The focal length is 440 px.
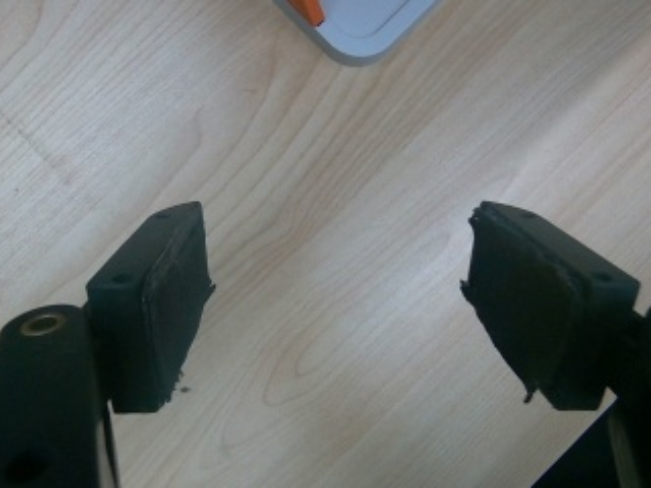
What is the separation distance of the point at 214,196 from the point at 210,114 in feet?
0.134

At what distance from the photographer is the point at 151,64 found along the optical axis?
216mm

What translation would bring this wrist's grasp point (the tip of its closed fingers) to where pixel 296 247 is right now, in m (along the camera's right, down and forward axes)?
(-0.016, 0.006, 0.115)

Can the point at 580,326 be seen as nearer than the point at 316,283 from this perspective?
Yes

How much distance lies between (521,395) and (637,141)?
0.148 metres

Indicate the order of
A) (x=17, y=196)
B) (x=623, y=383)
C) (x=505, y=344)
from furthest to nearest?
(x=17, y=196) → (x=505, y=344) → (x=623, y=383)

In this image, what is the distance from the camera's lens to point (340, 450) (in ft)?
0.737

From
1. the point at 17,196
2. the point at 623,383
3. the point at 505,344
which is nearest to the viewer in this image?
the point at 623,383

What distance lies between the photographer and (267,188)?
0.221 metres

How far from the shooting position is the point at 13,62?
20.9cm

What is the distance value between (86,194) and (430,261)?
0.175 meters

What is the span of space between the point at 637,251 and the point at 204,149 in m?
0.233

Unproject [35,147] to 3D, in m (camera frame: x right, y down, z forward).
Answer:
(-0.142, -0.047, 0.210)

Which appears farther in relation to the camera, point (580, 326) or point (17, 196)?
point (17, 196)

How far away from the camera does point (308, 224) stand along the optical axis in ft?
0.732

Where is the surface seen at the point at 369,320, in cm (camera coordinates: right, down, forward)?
(2.2, 3.9, 22.6)

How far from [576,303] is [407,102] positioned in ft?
0.572

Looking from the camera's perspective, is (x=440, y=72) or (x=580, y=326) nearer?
(x=580, y=326)

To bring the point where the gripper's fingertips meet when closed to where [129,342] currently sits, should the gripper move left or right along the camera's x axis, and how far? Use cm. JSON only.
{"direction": "left", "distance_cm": 3.4}

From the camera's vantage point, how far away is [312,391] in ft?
0.733

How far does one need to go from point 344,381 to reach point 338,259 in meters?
0.062

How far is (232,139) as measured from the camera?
0.220m

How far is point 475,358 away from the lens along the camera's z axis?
231mm

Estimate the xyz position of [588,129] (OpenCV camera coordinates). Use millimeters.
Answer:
(139, -61, 237)

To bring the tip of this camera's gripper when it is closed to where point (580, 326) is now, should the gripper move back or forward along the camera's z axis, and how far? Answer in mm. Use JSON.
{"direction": "back", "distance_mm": 33}

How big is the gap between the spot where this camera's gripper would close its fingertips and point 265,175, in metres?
0.121

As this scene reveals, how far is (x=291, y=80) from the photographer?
22.2 centimetres
